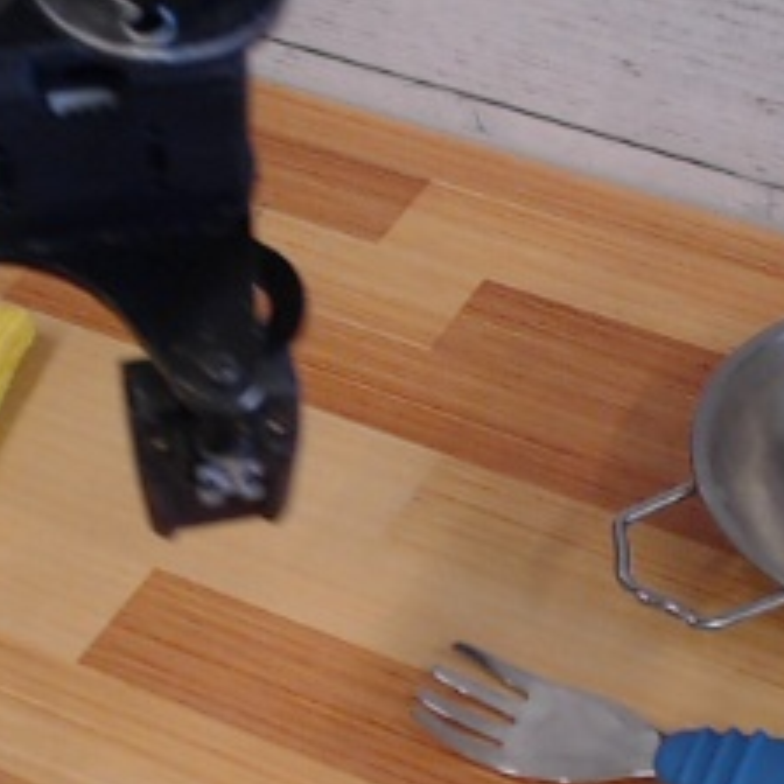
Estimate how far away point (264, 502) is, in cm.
38.8
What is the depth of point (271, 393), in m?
0.353
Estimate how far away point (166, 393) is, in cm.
35.0
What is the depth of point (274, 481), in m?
0.378
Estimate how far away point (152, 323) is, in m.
0.340
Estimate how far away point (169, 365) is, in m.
0.338
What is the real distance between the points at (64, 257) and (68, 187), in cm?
1.2
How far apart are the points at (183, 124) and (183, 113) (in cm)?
0.2
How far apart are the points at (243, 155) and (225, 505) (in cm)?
7.6
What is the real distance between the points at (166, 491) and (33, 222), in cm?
6.1
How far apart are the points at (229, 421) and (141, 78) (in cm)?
5.7
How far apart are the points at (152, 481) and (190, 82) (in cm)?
7.3
